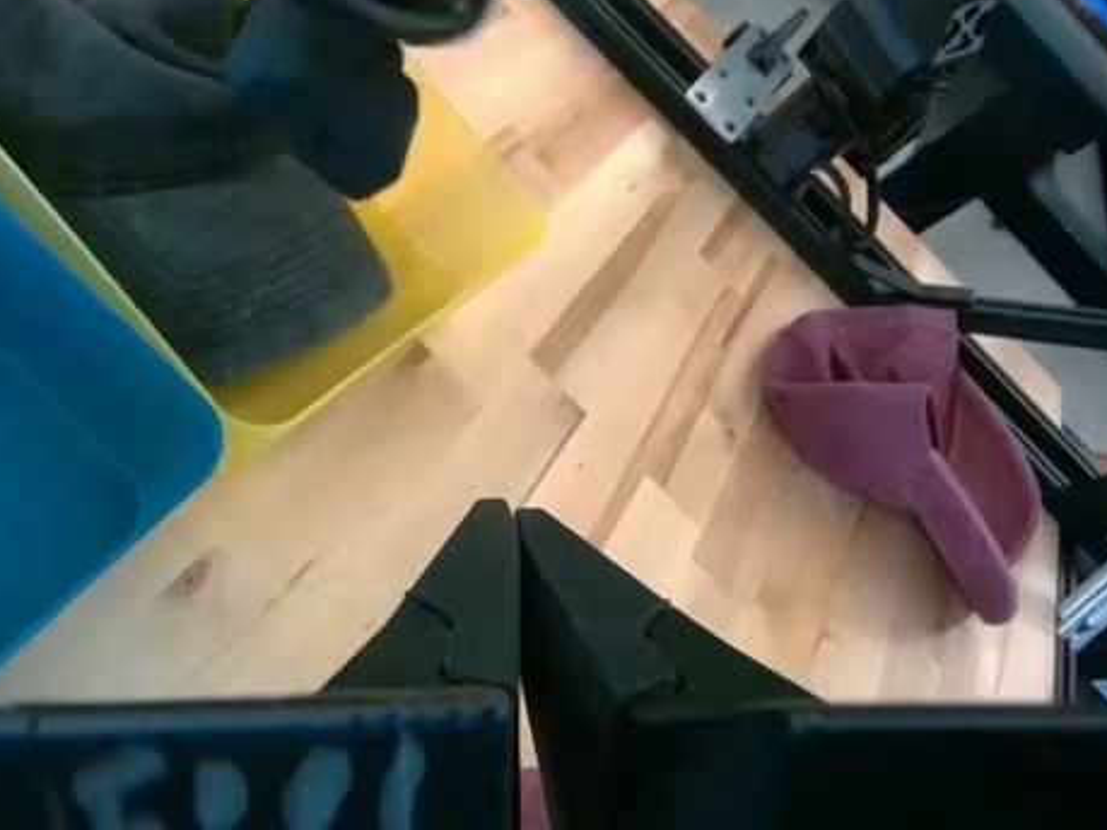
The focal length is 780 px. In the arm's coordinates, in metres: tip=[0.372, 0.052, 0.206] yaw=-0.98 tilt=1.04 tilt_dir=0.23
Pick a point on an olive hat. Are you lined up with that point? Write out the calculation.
Olive hat: at (155, 158)
Where the gripper would land if lowered vertically: (158, 766)
Error right in the image ~ -0.059 m
Error up in the image ~ 0.195 m
Image right, in the arm's axes = (cos(yaw), sin(yaw)) = (cos(-0.98), sin(-0.98)) = (0.557, -0.830)
Image up, in the arm's axes = (-sin(yaw), cos(yaw)) = (0.830, 0.557)
Move = error right * image right + error up * image up = -0.059 * (0.557, -0.830) + 0.195 * (0.830, 0.557) = (0.129, 0.158) m
New position = tip + move = (0.372, 0.052) + (0.129, 0.158) = (0.501, 0.210) m
Distance to move = sqrt(0.129**2 + 0.158**2) = 0.204 m
Lined up (within 0.02 m)? 0.204 >= 0.02, so no
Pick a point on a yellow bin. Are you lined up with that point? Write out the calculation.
Yellow bin: at (457, 215)
Where the gripper would land if lowered vertically: (158, 766)
Error right in the image ~ 0.089 m
Error up in the image ~ 0.269 m
Image right, in the arm's axes = (cos(yaw), sin(yaw)) = (cos(-0.98), sin(-0.98)) = (0.557, -0.830)
Image up, in the arm's axes = (-sin(yaw), cos(yaw)) = (0.830, 0.557)
Move = error right * image right + error up * image up = 0.089 * (0.557, -0.830) + 0.269 * (0.830, 0.557) = (0.273, 0.076) m
New position = tip + move = (0.372, 0.052) + (0.273, 0.076) = (0.645, 0.128) m
Distance to move = sqrt(0.273**2 + 0.076**2) = 0.283 m
Lined up (within 0.02 m)? 0.283 >= 0.02, so no
